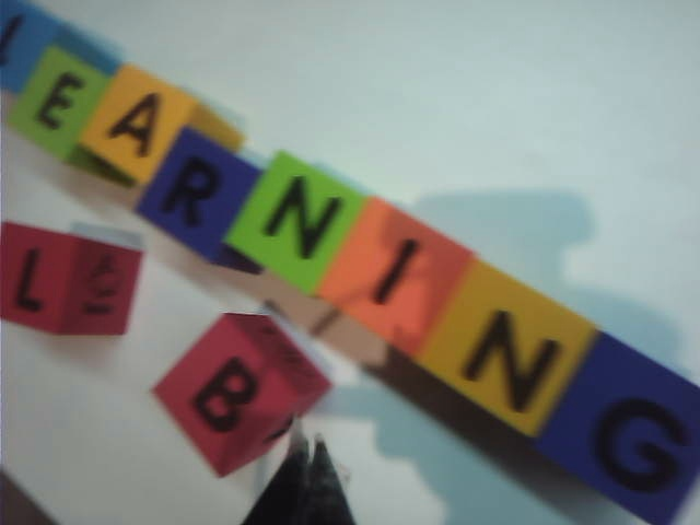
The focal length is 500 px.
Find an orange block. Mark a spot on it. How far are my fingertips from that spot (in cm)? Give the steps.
Where the fingertips would meet: pixel (309, 454), depth ~ 9.6 cm
Orange block: pixel (392, 278), depth ~ 20.7 cm
Forward = object depth - fingertip depth = 20.7 - 9.6 = 11.1 cm
Right of the fingertips ~ 2.4 cm
Down from the fingertips ~ -3.0 cm
Straight-line distance = sqrt(forward**2 + right**2 + down**2) = sqrt(11.1**2 + 2.4**2 + (-3.0)**2) = 11.7 cm
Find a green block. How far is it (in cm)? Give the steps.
Location: (292, 224)
Edge pixels: (268, 267), (322, 172)
Span in the image = sqrt((322 - 268)**2 + (267 - 172)**2) = 109 px
True span ~ 4.9 cm
Depth = focal length * true span / span in the image = 500 * 4.9 / 109 = 22.5 cm
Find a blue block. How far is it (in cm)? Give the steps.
Location: (623, 429)
Edge pixels: (599, 489), (669, 370)
Span in the image = sqrt((669 - 599)**2 + (489 - 370)**2) = 138 px
True span ~ 4.9 cm
Depth = focal length * true span / span in the image = 500 * 4.9 / 138 = 17.8 cm
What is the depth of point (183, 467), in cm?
27.2
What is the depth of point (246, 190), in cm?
22.8
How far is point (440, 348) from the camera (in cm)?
19.8
